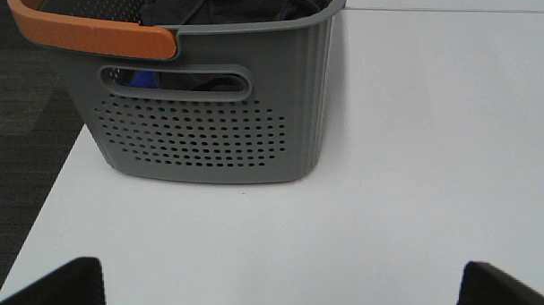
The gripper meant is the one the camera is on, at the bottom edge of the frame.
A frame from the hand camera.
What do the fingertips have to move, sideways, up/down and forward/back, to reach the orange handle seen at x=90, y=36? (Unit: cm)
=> Head 13.7cm left, 5.2cm up and 23.8cm forward.
